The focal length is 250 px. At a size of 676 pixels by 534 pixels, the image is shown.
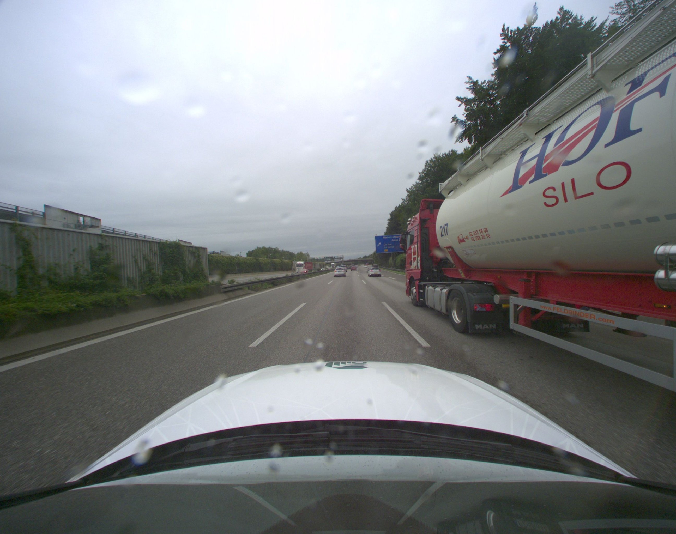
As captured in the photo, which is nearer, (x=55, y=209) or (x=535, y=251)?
(x=535, y=251)

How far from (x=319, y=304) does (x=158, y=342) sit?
19.7 feet

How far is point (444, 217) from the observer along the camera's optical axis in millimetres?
8195

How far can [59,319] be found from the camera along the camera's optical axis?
5.44m

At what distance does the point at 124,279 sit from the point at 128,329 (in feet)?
8.26

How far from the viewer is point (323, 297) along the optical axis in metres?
12.9

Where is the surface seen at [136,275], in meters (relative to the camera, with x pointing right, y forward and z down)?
(-7.09, 8.70, 0.35)

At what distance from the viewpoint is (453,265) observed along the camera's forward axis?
8.04 m

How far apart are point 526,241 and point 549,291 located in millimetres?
835

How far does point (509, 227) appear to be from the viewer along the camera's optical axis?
401 cm

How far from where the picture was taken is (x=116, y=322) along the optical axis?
21.7 feet

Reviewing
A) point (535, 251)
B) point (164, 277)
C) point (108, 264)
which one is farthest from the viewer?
point (164, 277)

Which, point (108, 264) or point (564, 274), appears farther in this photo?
point (108, 264)

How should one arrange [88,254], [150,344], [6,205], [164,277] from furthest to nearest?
[6,205], [164,277], [88,254], [150,344]

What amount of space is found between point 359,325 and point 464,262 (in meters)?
3.42

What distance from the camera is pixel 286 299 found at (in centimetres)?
1233

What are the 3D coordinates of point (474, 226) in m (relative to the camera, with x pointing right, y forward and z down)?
(2.61, 5.03, -0.77)

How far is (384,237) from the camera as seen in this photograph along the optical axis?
2868 inches

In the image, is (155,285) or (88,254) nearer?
(88,254)

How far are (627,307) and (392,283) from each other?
20698 mm

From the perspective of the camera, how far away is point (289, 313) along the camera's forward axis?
27.8ft

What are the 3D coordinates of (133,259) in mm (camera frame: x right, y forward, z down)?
(-7084, 8561, -195)

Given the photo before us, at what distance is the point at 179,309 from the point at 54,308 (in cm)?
371
